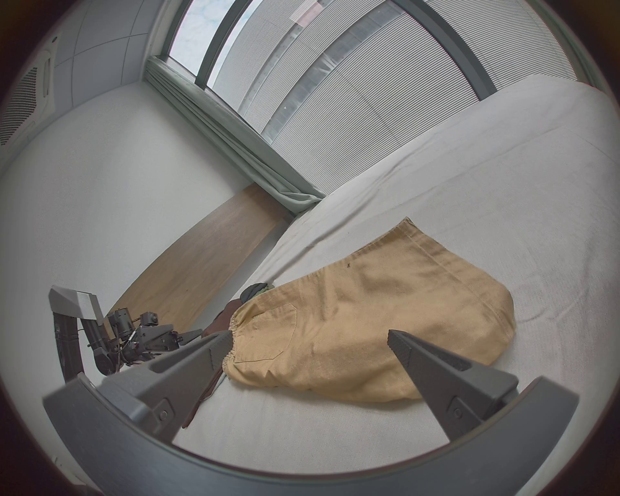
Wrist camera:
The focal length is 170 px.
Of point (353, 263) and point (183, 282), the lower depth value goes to point (353, 263).
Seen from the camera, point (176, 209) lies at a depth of 90.1 cm.
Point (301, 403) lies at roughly 16.8 cm from the camera.
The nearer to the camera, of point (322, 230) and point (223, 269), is point (322, 230).
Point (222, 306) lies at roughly 88.8 cm from the camera.
